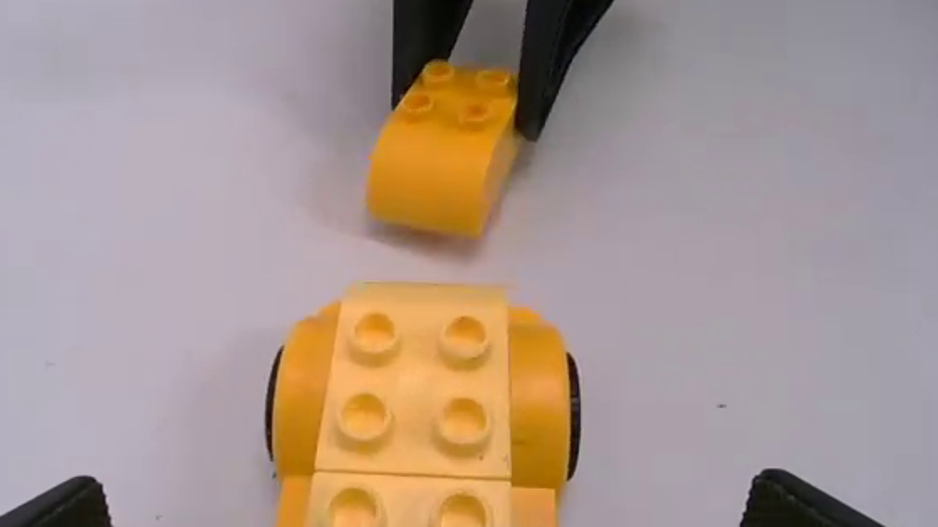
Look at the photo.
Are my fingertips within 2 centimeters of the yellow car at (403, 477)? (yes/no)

Yes

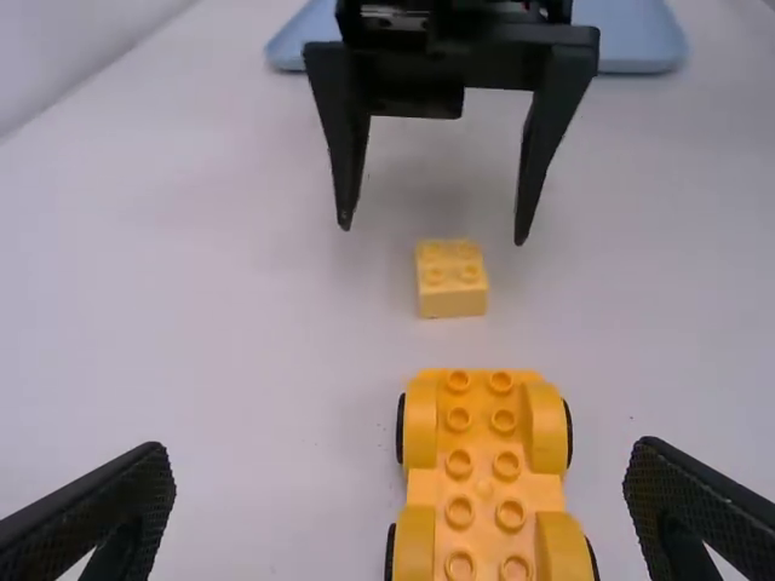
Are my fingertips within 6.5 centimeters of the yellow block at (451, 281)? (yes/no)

No

